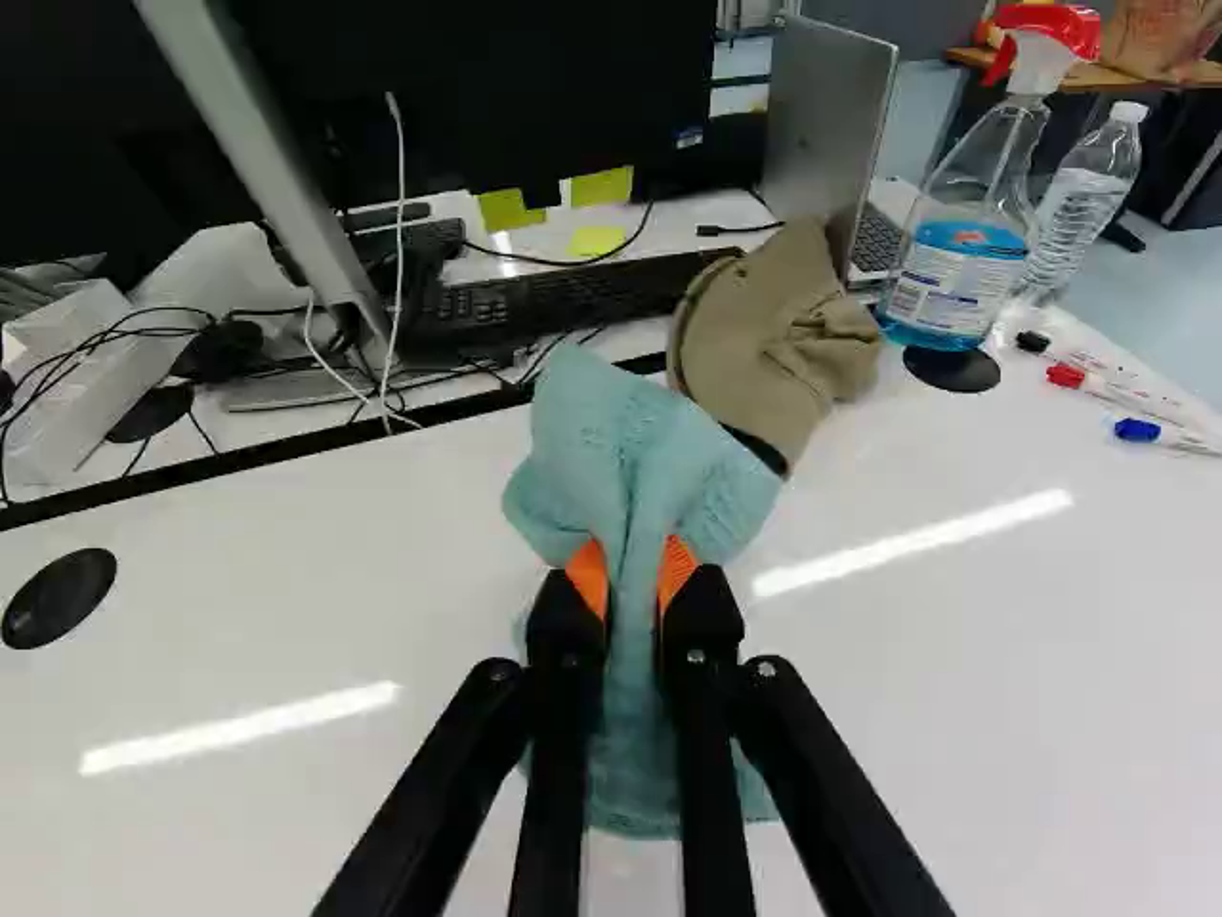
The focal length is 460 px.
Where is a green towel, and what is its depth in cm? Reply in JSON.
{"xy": [631, 467], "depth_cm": 15.8}
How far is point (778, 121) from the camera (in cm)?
61.5
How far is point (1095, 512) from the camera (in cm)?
34.3
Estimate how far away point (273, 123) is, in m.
0.324
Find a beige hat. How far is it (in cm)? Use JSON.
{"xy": [774, 344], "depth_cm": 44.1}
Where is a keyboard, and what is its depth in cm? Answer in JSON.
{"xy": [489, 314], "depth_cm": 49.8}
